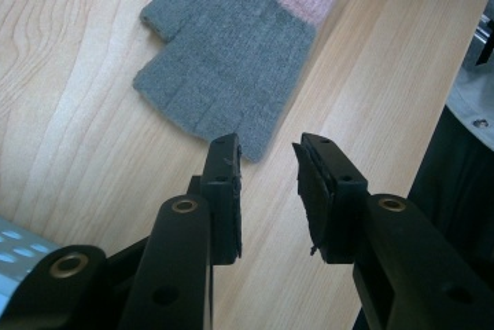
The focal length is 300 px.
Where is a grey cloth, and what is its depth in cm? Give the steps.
Position in the image: (218, 80)
Edges: (164, 36), (290, 93)
Size in pixels = sqrt((290 - 164)**2 + (93 - 36)**2) = 138 px
Real size ~ 9.3 cm
Distance from the camera = focal length * real size / size in pixels = 300 * 9.3 / 138 = 20.2 cm
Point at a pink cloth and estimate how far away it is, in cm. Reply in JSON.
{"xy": [309, 13], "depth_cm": 22.3}
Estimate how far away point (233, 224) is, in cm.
8.6
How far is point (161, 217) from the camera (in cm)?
7.1
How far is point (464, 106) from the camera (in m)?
0.256
